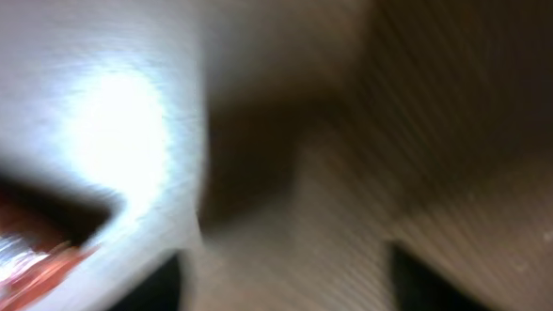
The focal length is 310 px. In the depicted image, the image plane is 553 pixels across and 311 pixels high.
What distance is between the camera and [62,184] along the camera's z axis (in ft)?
0.31

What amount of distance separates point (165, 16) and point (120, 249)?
7.9cm

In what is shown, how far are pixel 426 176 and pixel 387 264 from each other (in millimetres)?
36

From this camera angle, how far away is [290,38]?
8.1cm

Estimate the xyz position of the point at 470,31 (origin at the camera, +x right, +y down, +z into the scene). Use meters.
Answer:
(0.054, -0.034, 0.083)

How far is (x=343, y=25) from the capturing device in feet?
0.26

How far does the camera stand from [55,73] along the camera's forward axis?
0.08m

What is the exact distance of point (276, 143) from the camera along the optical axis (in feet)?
0.31

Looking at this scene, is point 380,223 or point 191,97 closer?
point 191,97

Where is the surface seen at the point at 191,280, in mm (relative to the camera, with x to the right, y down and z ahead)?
(-32, 47, 115)

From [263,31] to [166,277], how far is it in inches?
2.67

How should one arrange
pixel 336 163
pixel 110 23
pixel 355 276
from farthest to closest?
pixel 355 276
pixel 336 163
pixel 110 23

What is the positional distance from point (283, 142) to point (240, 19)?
0.119 feet

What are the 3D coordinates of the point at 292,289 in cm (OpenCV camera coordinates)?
(0.6, 5.4, 12.1)

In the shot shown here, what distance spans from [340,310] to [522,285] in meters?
0.08

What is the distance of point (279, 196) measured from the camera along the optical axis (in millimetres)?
102

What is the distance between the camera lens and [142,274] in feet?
0.37

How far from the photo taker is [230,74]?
0.08 metres

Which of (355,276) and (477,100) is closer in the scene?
(477,100)

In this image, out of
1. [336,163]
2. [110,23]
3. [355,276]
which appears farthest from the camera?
[355,276]

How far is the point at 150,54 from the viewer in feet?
0.26

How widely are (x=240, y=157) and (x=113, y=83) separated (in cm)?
4.0

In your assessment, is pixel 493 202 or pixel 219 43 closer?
pixel 219 43
